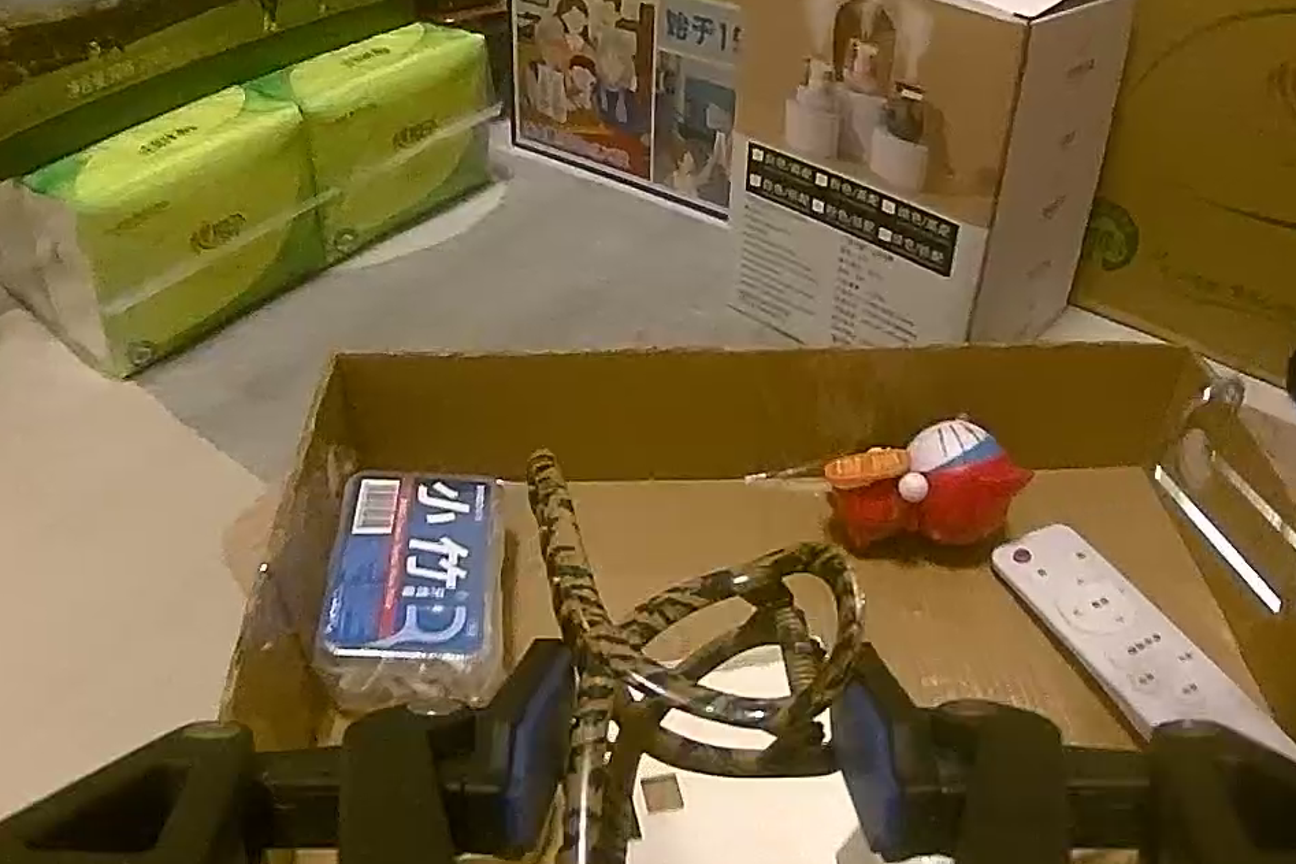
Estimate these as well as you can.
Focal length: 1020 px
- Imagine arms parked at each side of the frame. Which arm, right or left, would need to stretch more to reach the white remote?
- Left
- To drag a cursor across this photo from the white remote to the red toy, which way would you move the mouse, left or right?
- Left
